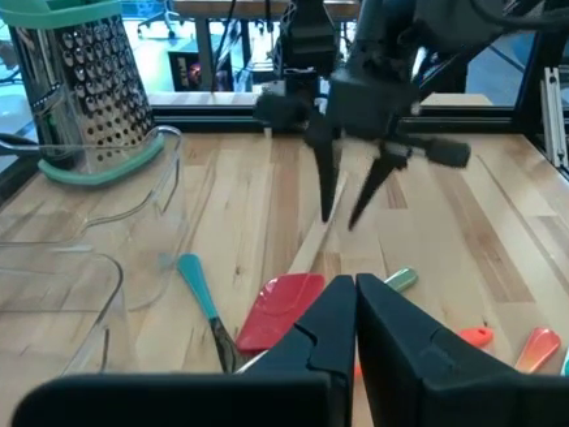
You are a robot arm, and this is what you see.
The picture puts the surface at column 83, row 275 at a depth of 42.1 cm.
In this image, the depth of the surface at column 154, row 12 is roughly 362.3 cm.
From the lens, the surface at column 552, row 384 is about 3.3 cm away.
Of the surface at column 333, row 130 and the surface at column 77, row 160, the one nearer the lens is the surface at column 333, row 130.
